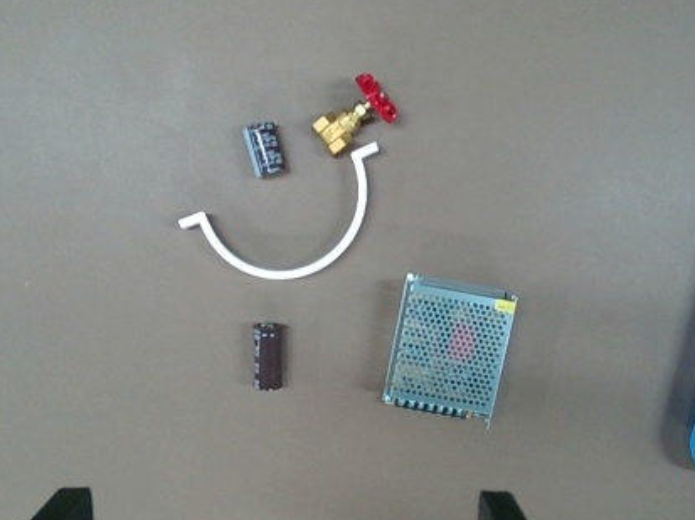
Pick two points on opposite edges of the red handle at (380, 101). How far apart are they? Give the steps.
True size: about 5.1 cm
Endpoints: (359, 75), (394, 119)
Apparent size = sqrt((394 - 359)^2 + (119 - 75)^2) = 56 px
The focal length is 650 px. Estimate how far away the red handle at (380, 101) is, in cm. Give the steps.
Depth = focal length * true size / apparent size = 650 * 5.1 / 56 = 59.2 cm
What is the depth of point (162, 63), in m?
0.61
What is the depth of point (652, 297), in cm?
63.7
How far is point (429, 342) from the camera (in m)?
0.60
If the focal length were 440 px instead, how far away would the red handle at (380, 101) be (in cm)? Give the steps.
Depth = focal length * true size / apparent size = 440 * 5.1 / 56 = 40.1 cm
